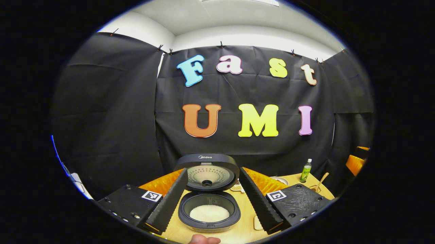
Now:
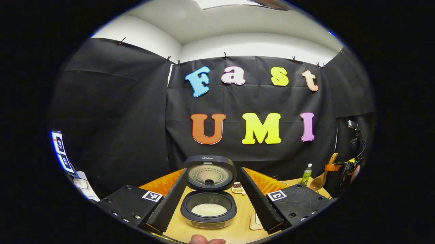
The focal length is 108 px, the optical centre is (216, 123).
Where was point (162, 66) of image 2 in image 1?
[152, 55]
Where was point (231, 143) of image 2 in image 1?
[226, 135]
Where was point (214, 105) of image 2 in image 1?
[208, 95]
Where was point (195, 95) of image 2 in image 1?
[187, 85]
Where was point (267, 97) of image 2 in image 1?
[265, 88]
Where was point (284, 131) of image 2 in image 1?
[282, 123]
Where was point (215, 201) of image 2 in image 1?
[214, 203]
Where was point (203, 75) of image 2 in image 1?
[197, 63]
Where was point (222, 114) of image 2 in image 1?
[217, 105]
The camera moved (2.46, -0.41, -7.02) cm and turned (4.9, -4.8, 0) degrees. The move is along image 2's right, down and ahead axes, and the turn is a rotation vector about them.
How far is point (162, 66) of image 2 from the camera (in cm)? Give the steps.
Same point in image 1: (152, 55)
Lens distortion: too large to triangulate
Estimated depth ≈ 89.1 cm
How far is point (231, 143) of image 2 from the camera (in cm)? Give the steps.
Same point in image 1: (226, 135)
Lens distortion: small
Without the rotation = (226, 135) rotated by (-4.9, 4.8, 0) degrees = (235, 145)
Disparity in x = 235 − 231 = 4 px, too small to triangulate
Estimated depth ≈ 89.9 cm
